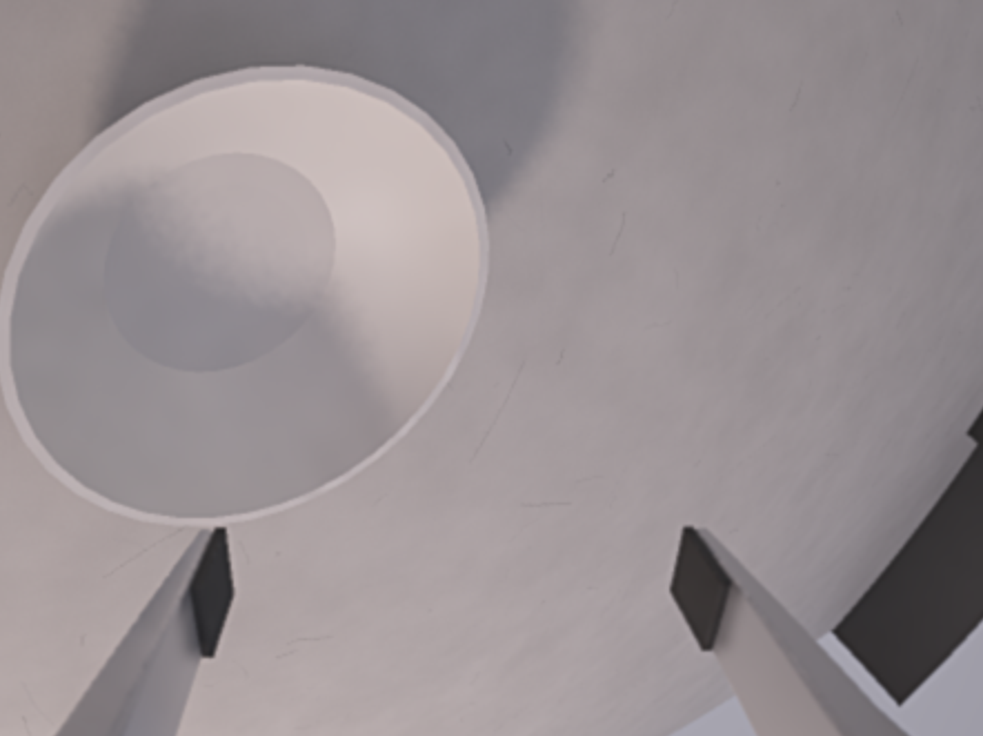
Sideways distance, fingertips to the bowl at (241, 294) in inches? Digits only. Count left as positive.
2.1

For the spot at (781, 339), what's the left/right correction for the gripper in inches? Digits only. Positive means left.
-8.7

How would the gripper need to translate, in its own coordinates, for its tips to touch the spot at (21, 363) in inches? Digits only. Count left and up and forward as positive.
[3.7, 0.8, 1.9]

